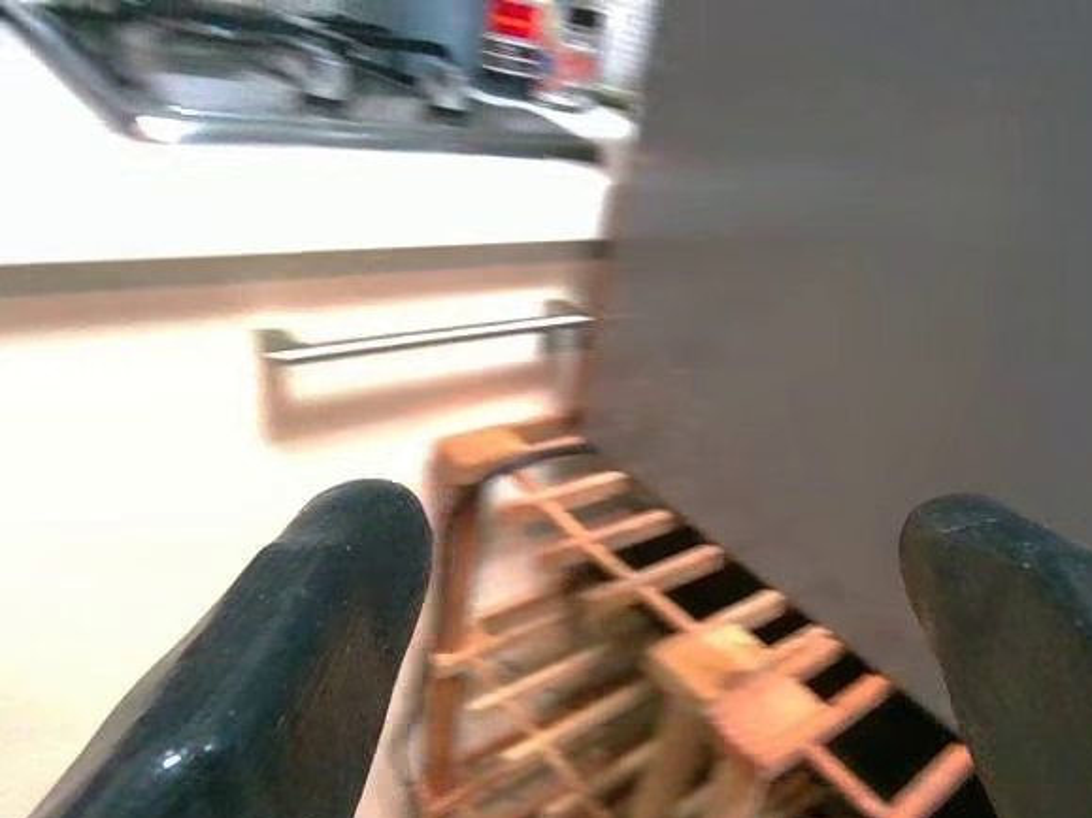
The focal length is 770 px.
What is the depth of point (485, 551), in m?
0.54
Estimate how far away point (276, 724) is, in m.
0.06
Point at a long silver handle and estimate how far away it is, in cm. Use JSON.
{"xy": [283, 347], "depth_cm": 39.0}
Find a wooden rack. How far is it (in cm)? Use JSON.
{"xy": [736, 811], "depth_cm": 37.2}
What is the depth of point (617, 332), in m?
0.50
